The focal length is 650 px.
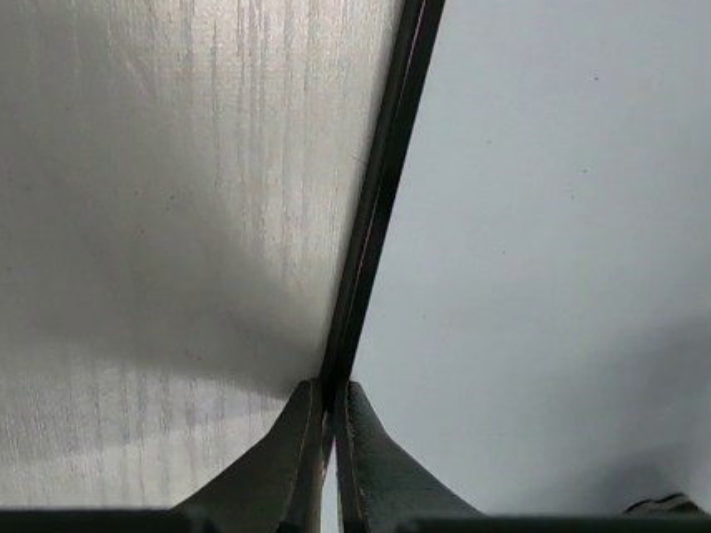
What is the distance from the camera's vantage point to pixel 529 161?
0.453 ft

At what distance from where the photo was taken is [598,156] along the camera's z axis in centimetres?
14.4

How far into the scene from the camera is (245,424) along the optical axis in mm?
147

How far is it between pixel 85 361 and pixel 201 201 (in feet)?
0.128

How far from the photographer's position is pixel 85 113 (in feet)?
0.341

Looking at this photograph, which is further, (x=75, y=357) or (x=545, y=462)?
(x=545, y=462)

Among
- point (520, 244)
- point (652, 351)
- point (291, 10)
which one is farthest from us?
point (652, 351)

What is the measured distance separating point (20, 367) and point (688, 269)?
0.162 metres

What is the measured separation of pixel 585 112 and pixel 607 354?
0.072 m

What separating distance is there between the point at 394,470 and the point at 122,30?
0.077 m

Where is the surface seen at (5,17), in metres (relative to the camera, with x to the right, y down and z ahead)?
(-0.050, -0.036, 0.094)

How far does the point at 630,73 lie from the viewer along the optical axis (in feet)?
0.447

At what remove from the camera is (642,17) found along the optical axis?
13.1 centimetres

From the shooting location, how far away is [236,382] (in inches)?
5.53

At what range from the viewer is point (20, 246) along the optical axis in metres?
0.109

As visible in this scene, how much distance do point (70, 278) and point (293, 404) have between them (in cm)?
4.7

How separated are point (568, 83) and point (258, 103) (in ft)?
0.203

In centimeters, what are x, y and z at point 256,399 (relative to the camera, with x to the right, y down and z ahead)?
(-2.2, 3.0, 14.5)

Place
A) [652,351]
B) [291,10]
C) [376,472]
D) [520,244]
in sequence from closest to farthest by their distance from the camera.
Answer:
1. [376,472]
2. [291,10]
3. [520,244]
4. [652,351]

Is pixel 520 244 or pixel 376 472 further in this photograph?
pixel 520 244

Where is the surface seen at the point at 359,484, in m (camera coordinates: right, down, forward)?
(0.001, 0.029, 0.085)

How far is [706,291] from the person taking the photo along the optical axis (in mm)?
181

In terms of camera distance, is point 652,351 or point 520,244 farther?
point 652,351
